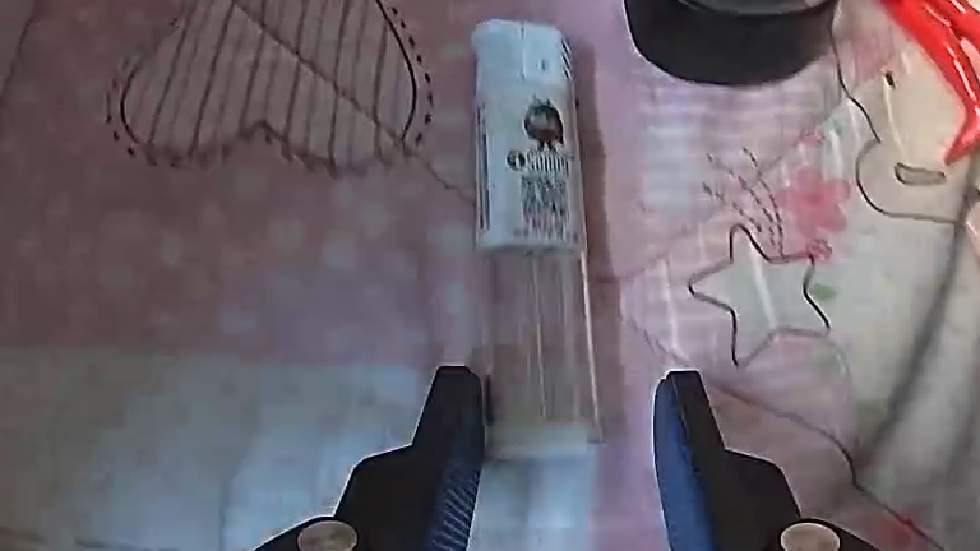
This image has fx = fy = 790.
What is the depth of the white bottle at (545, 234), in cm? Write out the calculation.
Physical span ≈ 2.0 cm
Endpoints: (478, 239), (585, 232)
Span in the image = √((585 - 478)² + (239 - 232)²) = 107 px
Distance from the camera = focal length · physical span / span in the image = 790 · 2.0 / 107 = 14.8 cm
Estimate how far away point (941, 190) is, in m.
0.165
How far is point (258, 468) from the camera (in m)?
0.114
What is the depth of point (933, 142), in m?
0.172
